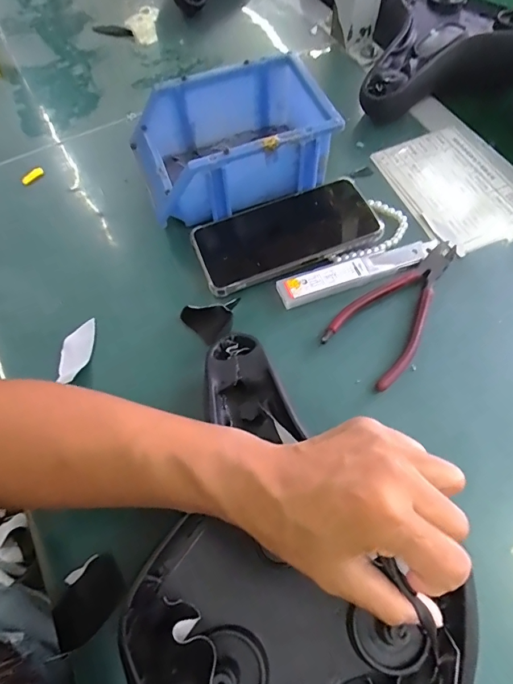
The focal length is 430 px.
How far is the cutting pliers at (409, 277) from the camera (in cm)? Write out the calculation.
Opposite edges: (321, 343), (455, 247)
Real size parallel to the image plane: about 14.1 cm
Size in the image = sqrt((455 - 321)^2 + (343 - 247)^2) = 165 px
Depth = focal length * real size / size in the image = 430 * 14.1 / 165 = 36.7 cm
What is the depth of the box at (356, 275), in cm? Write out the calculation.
Opposite edges: (279, 297), (437, 244)
Real size parallel to the image plane: about 14.8 cm
Size in the image = sqrt((437 - 279)^2 + (297 - 244)^2) = 167 px
Depth = focal length * real size / size in the image = 430 * 14.8 / 167 = 38.1 cm
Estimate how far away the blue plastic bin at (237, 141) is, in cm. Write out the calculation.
Opposite edges: (141, 169), (332, 103)
Real size parallel to the image plane: about 19.7 cm
Size in the image = sqrt((332 - 141)^2 + (169 - 103)^2) = 202 px
Depth = focal length * real size / size in the image = 430 * 19.7 / 202 = 41.9 cm
